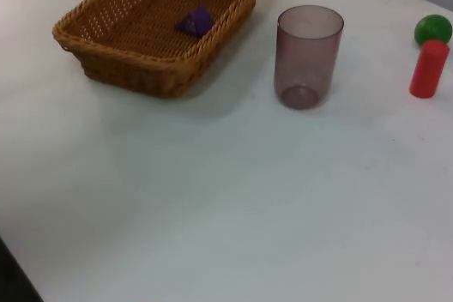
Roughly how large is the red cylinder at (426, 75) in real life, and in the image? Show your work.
Real span ≈ 6.6 cm
Endpoints: (419, 97), (438, 40)
Apparent span = √((438 − 419)² + (97 − 40)²) = 60 px
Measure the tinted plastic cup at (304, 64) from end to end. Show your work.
Real span ≈ 11.2 cm
Endpoints: (298, 108), (313, 5)
Apparent span = √((313 − 298)² + (108 − 5)²) = 104 px
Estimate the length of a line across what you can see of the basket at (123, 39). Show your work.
Real span ≈ 22.2 cm
Endpoints: (55, 38), (229, 38)
Apparent span = 229 − 55 = 174 px
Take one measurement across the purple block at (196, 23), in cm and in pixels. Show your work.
Real span ≈ 4.2 cm
Endpoints: (186, 33), (209, 13)
Apparent span = √((209 − 186)² + (33 − 13)²) = 30 px
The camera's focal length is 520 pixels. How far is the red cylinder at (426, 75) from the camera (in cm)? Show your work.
Distance from the camera = focal length × real span ÷ apparent span = 520 × 6.6 ÷ 60 = 57.2 cm
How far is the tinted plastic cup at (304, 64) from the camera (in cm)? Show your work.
Distance from the camera = focal length × real span ÷ apparent span = 520 × 11.2 ÷ 104 = 56.0 cm
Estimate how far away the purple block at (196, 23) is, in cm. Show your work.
Distance from the camera = focal length × real span ÷ apparent span = 520 × 4.2 ÷ 30 = 72.8 cm
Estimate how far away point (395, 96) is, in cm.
62.4
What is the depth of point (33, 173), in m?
0.571
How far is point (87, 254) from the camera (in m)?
0.493
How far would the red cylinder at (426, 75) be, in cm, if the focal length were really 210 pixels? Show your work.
Distance from the camera = focal length × real span ÷ apparent span = 210 × 6.6 ÷ 60 = 23.1 cm
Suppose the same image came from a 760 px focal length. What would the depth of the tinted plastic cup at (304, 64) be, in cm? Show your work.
Distance from the camera = focal length × real span ÷ apparent span = 760 × 11.2 ÷ 104 = 81.8 cm
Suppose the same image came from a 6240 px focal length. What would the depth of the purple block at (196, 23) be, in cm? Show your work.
Distance from the camera = focal length × real span ÷ apparent span = 6240 × 4.2 ÷ 30 = 873.6 cm
